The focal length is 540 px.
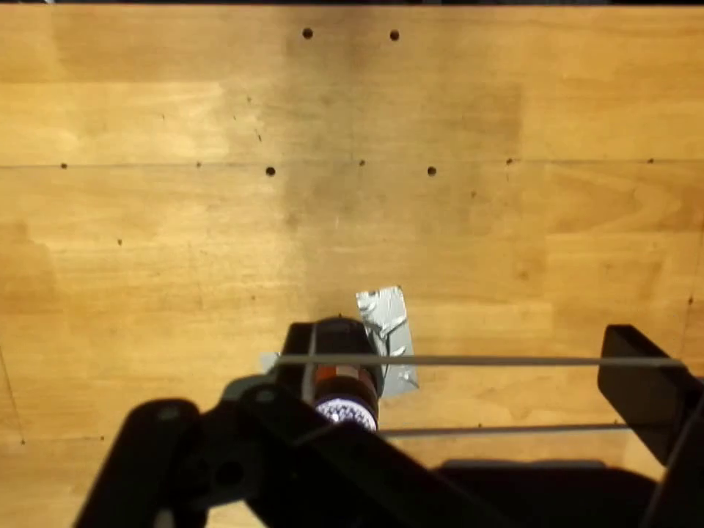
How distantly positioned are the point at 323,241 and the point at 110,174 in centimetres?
21.4

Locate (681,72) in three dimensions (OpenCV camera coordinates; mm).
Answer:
(307, -178, 499)

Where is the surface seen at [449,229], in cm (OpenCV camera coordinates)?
(10.0, -3.5, 54.6)

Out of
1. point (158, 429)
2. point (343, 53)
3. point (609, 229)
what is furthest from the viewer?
point (609, 229)

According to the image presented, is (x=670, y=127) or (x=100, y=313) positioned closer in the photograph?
(x=670, y=127)

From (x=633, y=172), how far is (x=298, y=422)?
52.7cm

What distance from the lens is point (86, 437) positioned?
1.992 ft

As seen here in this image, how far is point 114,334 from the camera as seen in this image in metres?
0.57

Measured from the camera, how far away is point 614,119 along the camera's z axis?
51.2 centimetres

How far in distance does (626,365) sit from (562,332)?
0.47m

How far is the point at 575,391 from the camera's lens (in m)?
0.61

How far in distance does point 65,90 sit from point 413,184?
0.33m

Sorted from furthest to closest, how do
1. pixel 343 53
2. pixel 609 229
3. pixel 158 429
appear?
pixel 609 229
pixel 343 53
pixel 158 429

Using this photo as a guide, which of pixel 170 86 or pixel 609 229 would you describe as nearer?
pixel 170 86

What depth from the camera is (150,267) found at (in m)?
0.55

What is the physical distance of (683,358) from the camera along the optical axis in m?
0.60

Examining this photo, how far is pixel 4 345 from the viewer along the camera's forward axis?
57.2 centimetres

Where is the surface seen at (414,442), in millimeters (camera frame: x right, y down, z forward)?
(73, 208, 623)

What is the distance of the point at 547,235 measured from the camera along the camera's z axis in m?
0.55

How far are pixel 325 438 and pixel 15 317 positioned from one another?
1.914 feet

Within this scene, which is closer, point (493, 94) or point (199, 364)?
point (493, 94)

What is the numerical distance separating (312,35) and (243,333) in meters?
0.31

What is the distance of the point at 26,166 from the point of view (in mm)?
515
